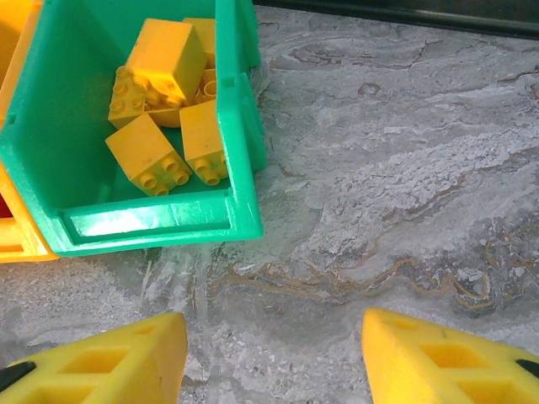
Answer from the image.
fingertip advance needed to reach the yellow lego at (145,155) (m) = 0.119
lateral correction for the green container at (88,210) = left
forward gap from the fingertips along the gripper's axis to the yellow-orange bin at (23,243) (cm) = 8.7
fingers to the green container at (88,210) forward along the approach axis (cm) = 8.6
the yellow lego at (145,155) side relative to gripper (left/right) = left
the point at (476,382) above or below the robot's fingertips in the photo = below
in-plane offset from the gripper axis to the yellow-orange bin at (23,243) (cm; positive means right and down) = -14.0, 2.7
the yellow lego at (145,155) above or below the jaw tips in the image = above
